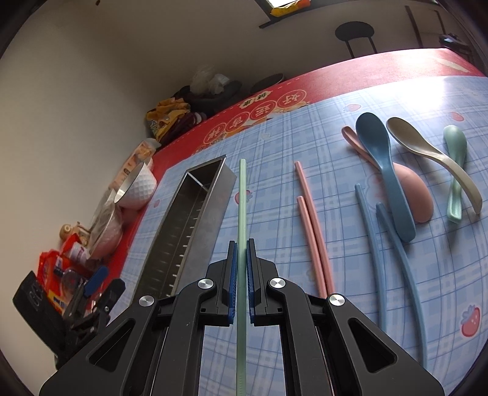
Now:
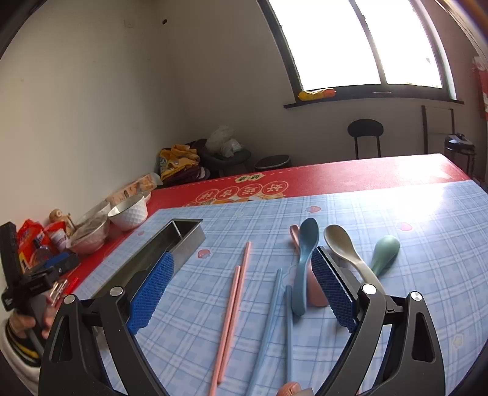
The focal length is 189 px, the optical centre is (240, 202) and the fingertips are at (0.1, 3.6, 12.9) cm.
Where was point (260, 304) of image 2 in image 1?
[353, 241]
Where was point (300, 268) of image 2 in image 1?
[387, 176]
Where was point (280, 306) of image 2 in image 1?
[380, 236]
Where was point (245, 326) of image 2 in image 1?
[346, 279]
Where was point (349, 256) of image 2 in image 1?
[428, 151]
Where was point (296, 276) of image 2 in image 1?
[385, 188]
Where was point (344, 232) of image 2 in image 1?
[409, 125]
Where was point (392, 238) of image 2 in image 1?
[455, 128]
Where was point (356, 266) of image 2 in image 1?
[443, 162]
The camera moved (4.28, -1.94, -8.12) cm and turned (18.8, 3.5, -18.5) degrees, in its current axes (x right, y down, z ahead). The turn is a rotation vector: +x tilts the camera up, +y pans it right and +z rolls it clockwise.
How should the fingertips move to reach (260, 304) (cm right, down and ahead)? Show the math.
In image 1: (353, 241)
Lens distortion: too large to triangulate
Estimated depth ≈ 20.2 cm
Right of the camera ≈ 2.3 cm
Down from the camera ≈ 12.3 cm
From the fingertips = (right, down, depth) - fingertips = (2.3, 12.3, 20.2) - (0.1, 3.6, 12.9) = (2.2, 8.7, 7.3) cm
Between the fingers? no
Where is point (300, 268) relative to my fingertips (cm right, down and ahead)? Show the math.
In image 1: (387, 176)
Lens distortion: too large to triangulate
Estimated depth ≈ 20.8 cm
Right of the camera ≈ 7.1 cm
Down from the camera ≈ 7.9 cm
From the fingertips = (right, down, depth) - fingertips = (7.1, 7.9, 20.8) - (0.1, 3.6, 12.9) = (7.0, 4.3, 7.9) cm
Between the fingers? no
